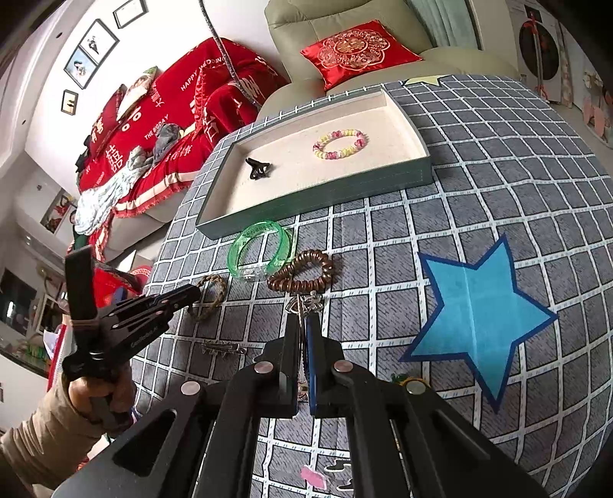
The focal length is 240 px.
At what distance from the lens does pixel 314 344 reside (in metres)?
0.086

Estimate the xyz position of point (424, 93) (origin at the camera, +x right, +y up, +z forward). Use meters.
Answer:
(0.216, 0.292, 0.289)

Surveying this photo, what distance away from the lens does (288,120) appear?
0.349 m

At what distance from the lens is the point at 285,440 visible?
14.6cm

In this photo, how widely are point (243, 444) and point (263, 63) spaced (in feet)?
5.525

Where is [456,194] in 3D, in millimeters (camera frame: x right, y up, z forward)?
(150, 64, 183)

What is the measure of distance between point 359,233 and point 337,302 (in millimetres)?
68

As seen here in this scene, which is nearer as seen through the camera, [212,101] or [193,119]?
[212,101]

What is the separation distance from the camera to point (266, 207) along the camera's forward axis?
24.9 cm

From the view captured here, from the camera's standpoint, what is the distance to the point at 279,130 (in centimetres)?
36.6

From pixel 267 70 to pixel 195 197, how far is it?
4.200 feet

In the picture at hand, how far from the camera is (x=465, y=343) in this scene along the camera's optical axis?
0.128m

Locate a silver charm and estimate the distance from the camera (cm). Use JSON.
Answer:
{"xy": [307, 305], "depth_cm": 19.7}

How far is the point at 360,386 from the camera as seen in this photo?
63 mm

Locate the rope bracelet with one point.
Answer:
(215, 289)

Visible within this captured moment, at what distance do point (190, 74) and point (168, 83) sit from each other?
0.623 ft

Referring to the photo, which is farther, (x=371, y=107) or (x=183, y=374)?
(x=371, y=107)

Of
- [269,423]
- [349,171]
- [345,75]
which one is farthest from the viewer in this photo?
[345,75]

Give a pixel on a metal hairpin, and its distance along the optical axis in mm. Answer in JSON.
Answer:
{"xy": [224, 349], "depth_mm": 214}

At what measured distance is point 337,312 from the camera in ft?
0.609
